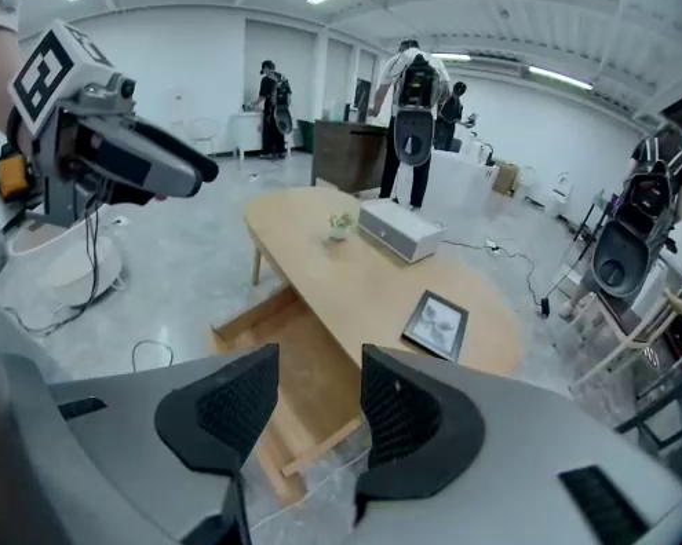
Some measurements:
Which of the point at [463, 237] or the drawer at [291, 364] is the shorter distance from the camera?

The point at [463, 237] and the drawer at [291, 364] differ in depth, and the closer of them is the drawer at [291, 364].

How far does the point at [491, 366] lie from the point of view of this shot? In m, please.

The point at [491, 366] lies at roughly 0.362 m from the camera.

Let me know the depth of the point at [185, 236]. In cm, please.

In camera coordinates, the point at [185, 236] has a depth of 125.6 cm.

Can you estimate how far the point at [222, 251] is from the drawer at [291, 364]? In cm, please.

Going straight from the drawer at [291, 364] to the point at [222, 251] covers 104.6 cm.

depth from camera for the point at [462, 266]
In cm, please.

In this image, the depth of the point at [462, 266] is roughly 60.9 cm.

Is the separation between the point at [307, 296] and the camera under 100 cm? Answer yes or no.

yes

